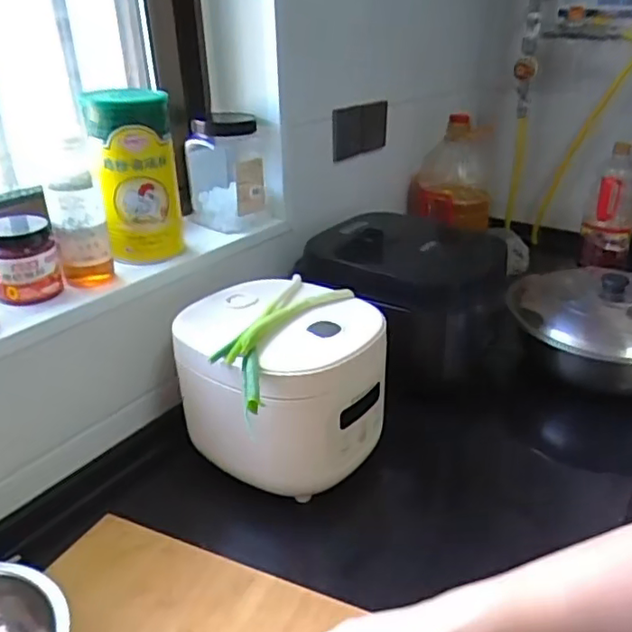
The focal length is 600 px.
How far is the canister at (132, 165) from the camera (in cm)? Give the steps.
Endpoints: (123, 88), (144, 264)
Actual size ≈ 22.1 cm
Apparent size = sqrt((144 - 123)^2 + (264 - 88)^2) = 177 px
Depth = focal length * actual size / apparent size = 600 * 22.1 / 177 = 74.9 cm
